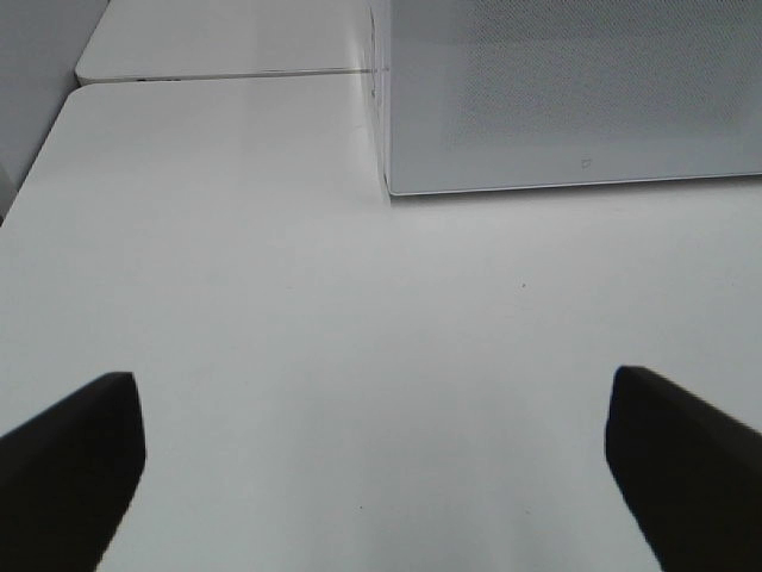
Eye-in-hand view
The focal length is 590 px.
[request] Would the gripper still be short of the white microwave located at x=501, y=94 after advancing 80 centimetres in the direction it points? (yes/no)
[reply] No
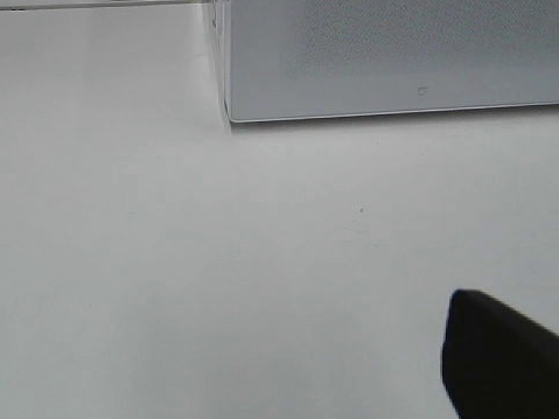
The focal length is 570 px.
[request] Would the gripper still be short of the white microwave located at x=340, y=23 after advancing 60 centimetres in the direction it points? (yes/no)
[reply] No
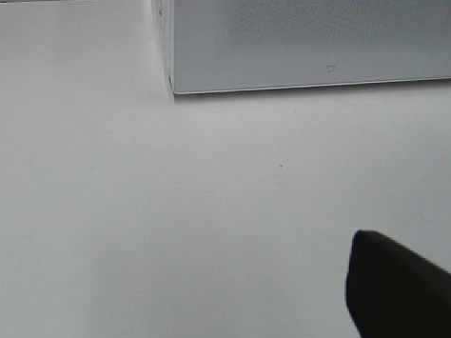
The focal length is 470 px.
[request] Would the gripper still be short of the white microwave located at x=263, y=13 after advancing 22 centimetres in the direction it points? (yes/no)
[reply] Yes
